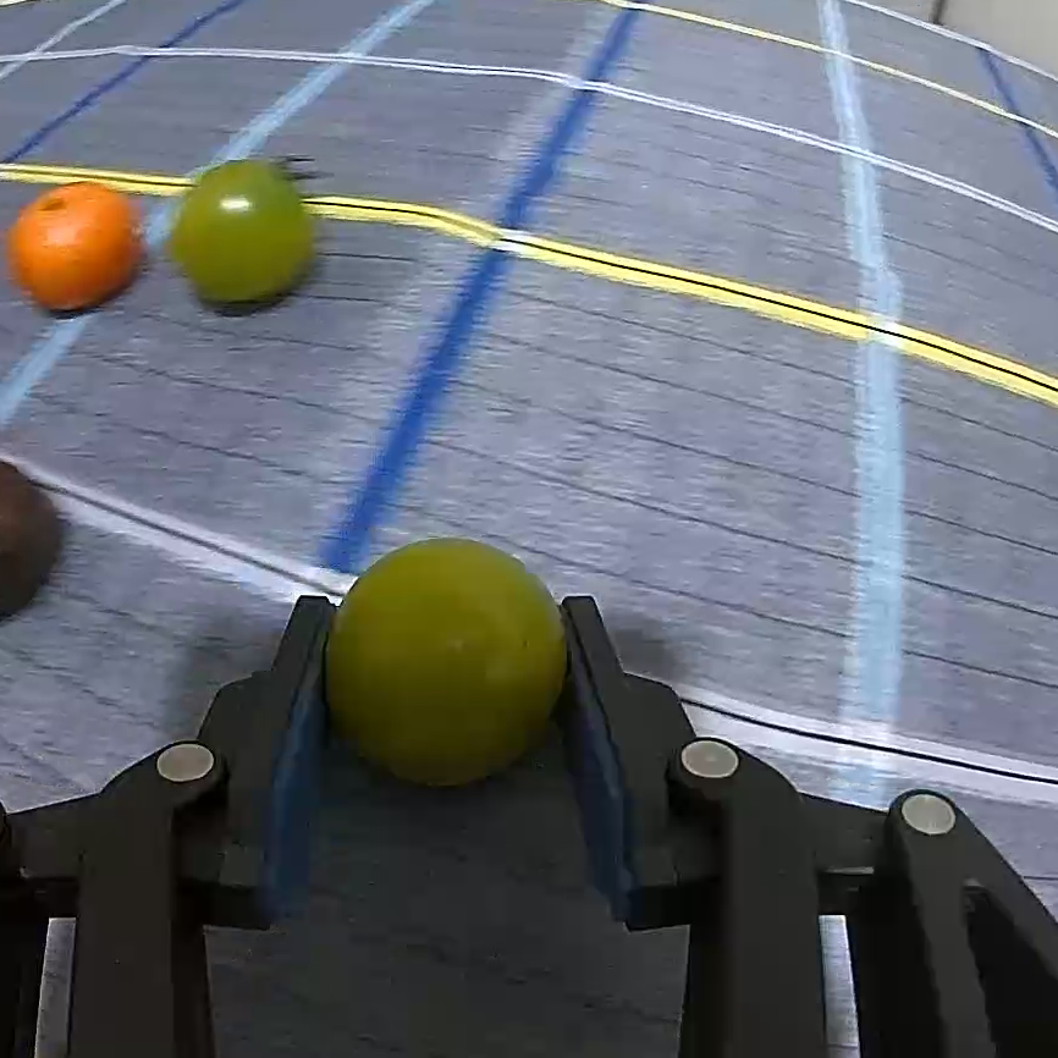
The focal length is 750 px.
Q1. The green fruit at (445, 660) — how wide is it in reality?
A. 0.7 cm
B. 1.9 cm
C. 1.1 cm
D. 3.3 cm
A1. D

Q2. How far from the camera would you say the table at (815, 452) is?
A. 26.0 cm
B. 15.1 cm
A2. B

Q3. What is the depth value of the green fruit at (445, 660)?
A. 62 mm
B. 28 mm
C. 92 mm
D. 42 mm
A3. C

